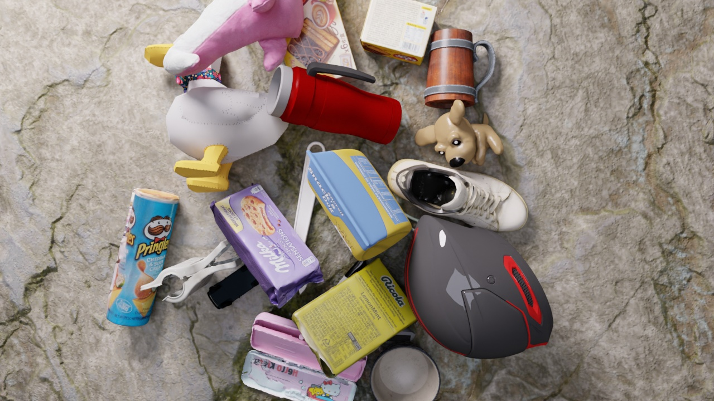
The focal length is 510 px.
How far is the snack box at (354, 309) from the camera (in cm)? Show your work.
Edge pixels: (309, 347), (400, 287)
Real span: about 17.5 cm
Span in pixels = sqrt((400 - 309)^2 + (347 - 287)^2) = 109 px
Distance = focal length * real span / span in pixels = 510 * 17.5 / 109 = 81.9 cm
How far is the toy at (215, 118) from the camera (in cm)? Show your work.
Edge pixels: (218, 58), (217, 191)
Real span: about 21.6 cm
Span in pixels = sqrt((218 - 217)^2 + (191 - 58)^2) = 133 px
Distance = focal length * real span / span in pixels = 510 * 21.6 / 133 = 82.8 cm
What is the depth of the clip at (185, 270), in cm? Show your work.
Edge pixels: (145, 289), (226, 240)
Real span: about 15.6 cm
Span in pixels = sqrt((226 - 145)^2 + (289 - 240)^2) = 95 px
Distance = focal length * real span / span in pixels = 510 * 15.6 / 95 = 83.7 cm
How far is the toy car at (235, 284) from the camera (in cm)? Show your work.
Edge pixels: (212, 302), (251, 273)
Real span: about 8.4 cm
Span in pixels = sqrt((251 - 212)^2 + (302 - 273)^2) = 49 px
Distance = focal length * real span / span in pixels = 510 * 8.4 / 49 = 87.4 cm
